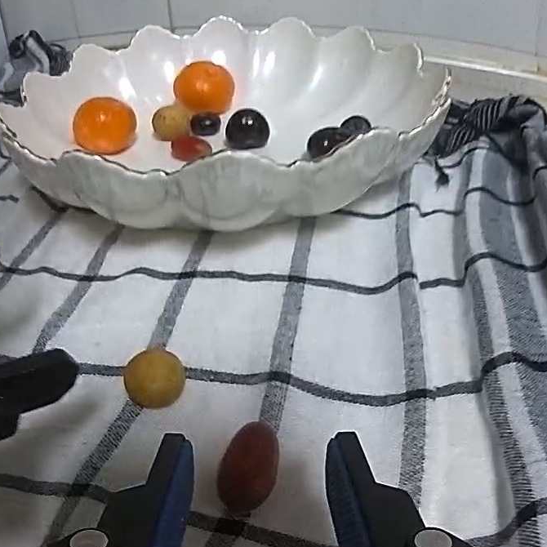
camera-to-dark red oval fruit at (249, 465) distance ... 15 centimeters
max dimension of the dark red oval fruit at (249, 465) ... 3 centimeters
